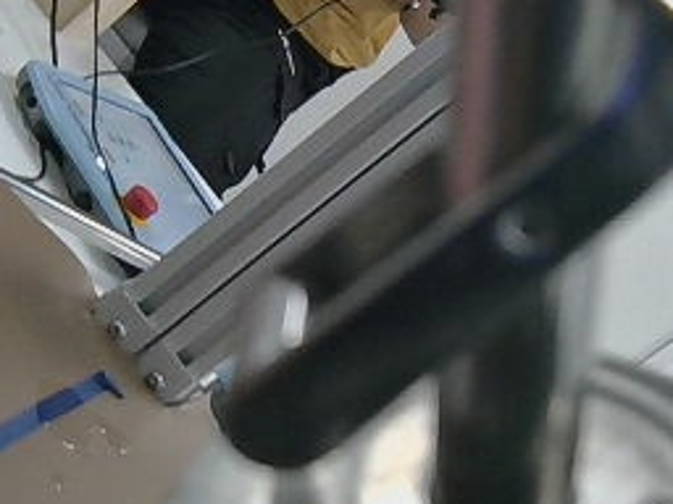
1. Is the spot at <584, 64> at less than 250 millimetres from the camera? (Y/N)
Y
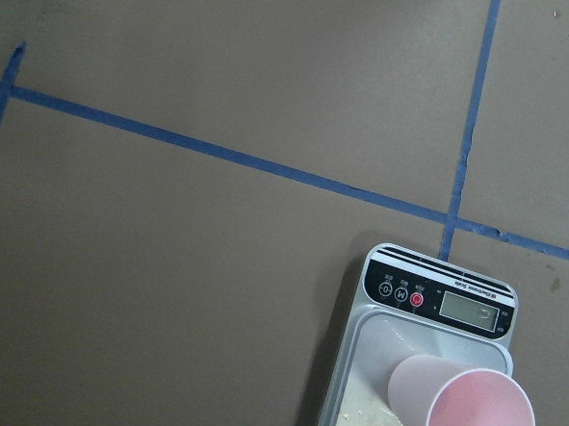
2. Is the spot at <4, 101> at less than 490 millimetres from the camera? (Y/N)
Y
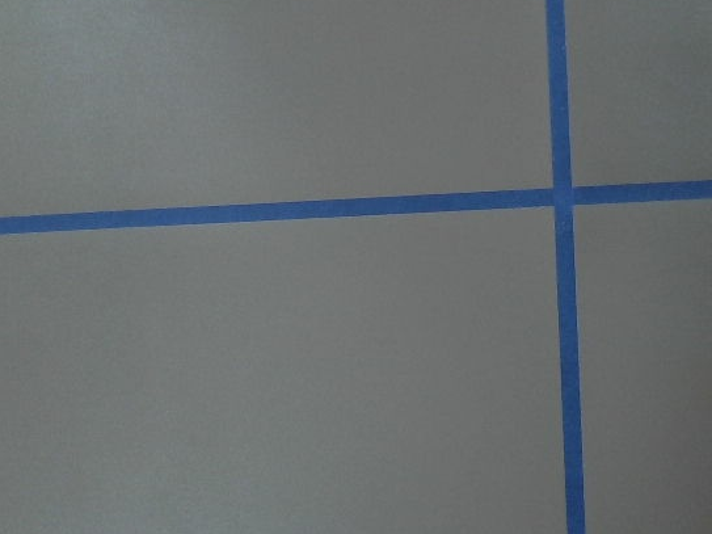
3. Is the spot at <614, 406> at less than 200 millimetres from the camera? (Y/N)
N
